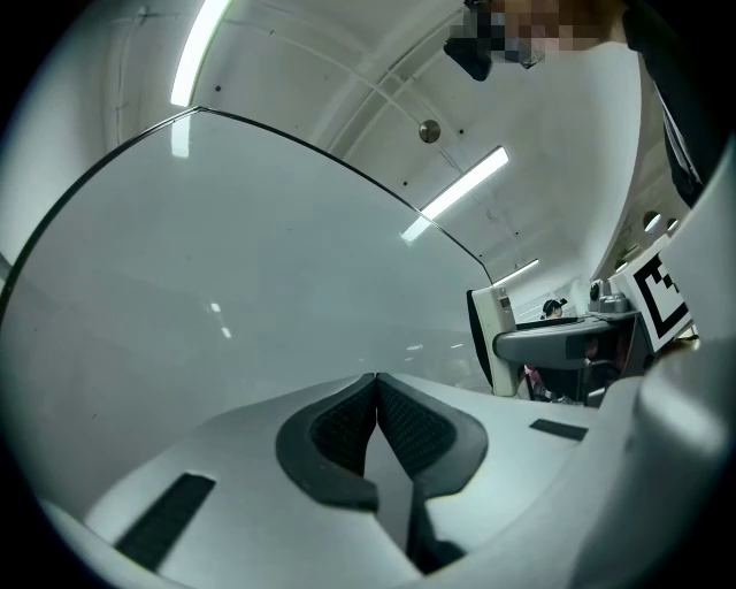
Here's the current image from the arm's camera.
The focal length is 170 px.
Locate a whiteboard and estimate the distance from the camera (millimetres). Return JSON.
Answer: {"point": [208, 264], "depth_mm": 120}
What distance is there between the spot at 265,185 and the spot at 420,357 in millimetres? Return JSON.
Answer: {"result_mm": 322}
